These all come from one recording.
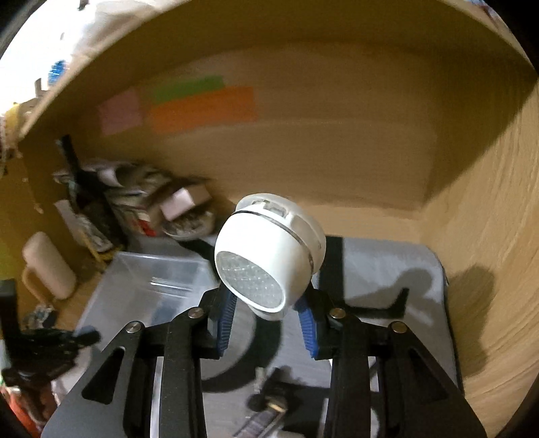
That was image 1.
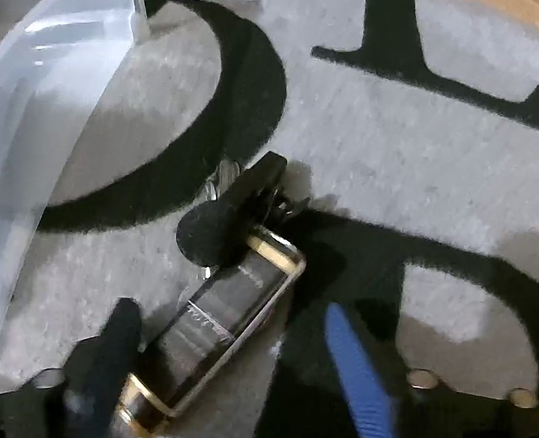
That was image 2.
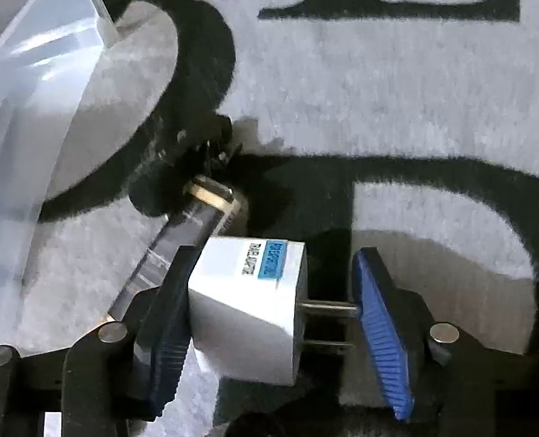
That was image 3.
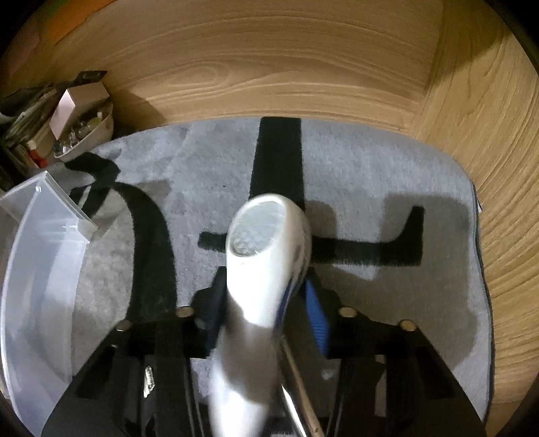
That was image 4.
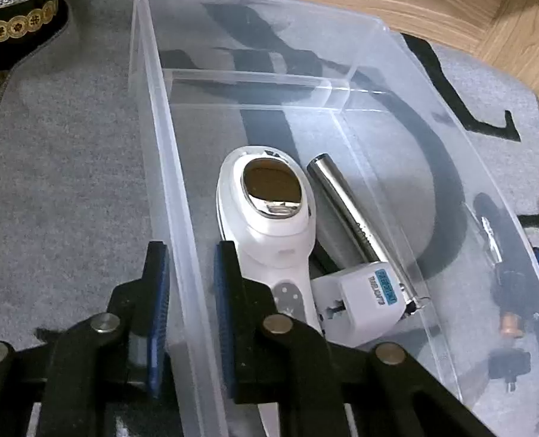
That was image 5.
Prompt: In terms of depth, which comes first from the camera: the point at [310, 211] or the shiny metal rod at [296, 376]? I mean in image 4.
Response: the shiny metal rod at [296, 376]

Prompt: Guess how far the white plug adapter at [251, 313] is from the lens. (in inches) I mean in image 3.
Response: 3.8 inches

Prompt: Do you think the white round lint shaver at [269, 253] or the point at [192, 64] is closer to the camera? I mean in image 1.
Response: the white round lint shaver at [269, 253]

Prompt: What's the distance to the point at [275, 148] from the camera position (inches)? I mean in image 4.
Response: 6.9 inches

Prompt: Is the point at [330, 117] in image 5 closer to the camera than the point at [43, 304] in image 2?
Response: nope

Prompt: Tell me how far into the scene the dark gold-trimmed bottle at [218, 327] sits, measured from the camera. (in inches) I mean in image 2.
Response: 4.3 inches

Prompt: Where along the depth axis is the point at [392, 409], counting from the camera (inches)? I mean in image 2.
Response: 2.6 inches

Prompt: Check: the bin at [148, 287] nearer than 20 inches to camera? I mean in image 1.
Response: yep

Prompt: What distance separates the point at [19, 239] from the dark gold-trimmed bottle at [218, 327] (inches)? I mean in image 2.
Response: 3.7 inches

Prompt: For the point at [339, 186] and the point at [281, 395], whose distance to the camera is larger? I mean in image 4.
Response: the point at [339, 186]

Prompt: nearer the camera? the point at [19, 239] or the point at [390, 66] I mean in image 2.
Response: the point at [19, 239]

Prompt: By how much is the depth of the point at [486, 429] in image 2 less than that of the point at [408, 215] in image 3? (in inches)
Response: 3.2 inches

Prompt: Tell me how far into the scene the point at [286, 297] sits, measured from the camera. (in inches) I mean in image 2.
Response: 5.2 inches

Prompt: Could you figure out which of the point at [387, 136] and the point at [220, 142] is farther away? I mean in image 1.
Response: the point at [220, 142]

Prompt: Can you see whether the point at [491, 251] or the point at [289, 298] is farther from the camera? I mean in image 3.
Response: the point at [491, 251]

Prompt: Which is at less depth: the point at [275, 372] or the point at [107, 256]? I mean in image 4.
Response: the point at [275, 372]

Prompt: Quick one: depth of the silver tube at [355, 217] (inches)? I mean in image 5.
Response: 7.8 inches

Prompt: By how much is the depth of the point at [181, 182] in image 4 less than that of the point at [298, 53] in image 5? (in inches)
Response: 2.2 inches

